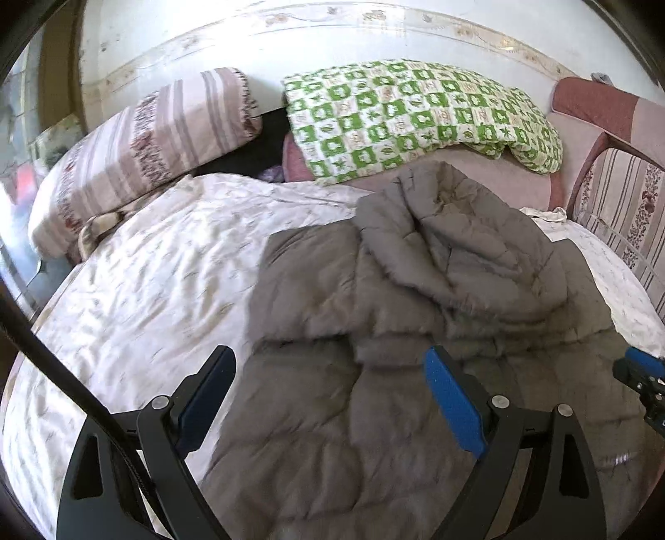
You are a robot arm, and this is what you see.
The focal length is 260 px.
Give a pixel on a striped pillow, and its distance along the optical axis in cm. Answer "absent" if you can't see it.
<137, 153>, 39.7 cm

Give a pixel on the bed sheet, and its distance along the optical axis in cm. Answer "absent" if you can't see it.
<137, 290>, 31.5 cm

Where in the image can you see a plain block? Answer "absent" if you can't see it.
absent

